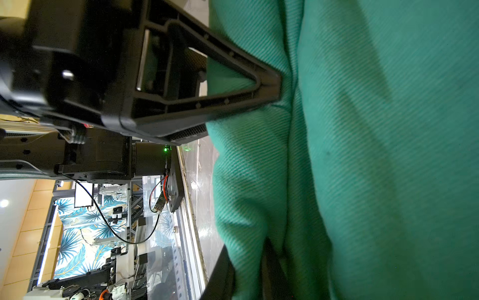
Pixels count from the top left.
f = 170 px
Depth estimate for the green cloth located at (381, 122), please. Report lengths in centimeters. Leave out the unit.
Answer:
5.6
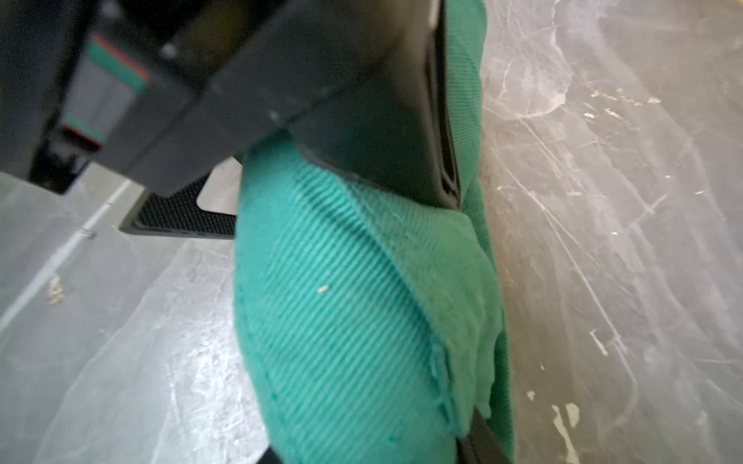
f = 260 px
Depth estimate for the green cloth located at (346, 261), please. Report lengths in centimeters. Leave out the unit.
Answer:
5.5
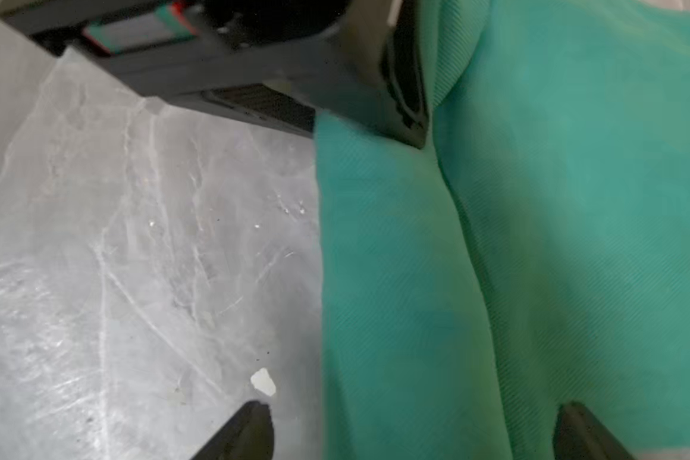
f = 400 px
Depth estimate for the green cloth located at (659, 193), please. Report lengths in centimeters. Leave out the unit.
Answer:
19.4
